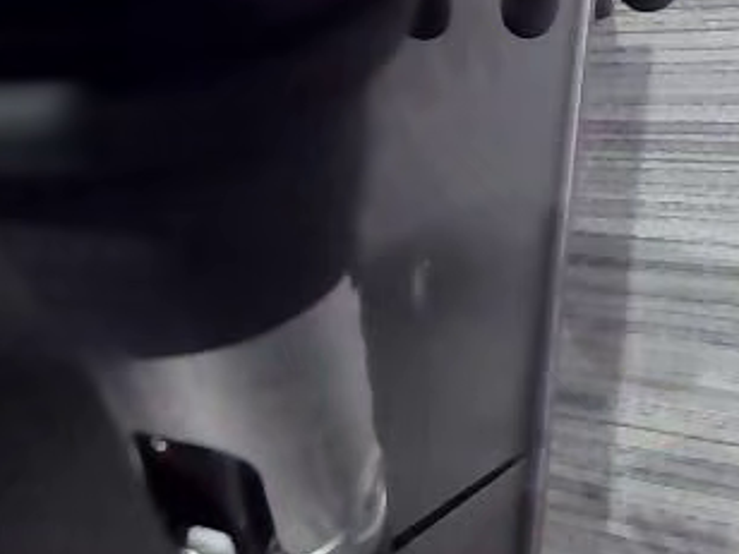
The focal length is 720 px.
I need the actual distance from the point at (565, 464) to the point at (713, 22), not the on-screen one. Use mm. Format: JSON
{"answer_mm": 374}
how far apart the point at (257, 504) and the point at (322, 540)
Use mm. Format: JSON
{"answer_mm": 18}
Camera distance of the point at (322, 540)? Use mm. Format: JSON
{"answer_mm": 109}
Please report the distance between the lens and the point at (713, 22). Use mm. Format: JSON
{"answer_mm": 546}
In this picture, how far from the camera is the point at (257, 387)? Use mm. Format: JSON
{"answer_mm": 84}
What's the camera depth reading for the point at (565, 464)? Use mm. Format: JSON
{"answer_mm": 582}
Nearer to camera: the point at (97, 351), or the point at (399, 265)? Format: JSON
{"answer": "point at (97, 351)"}
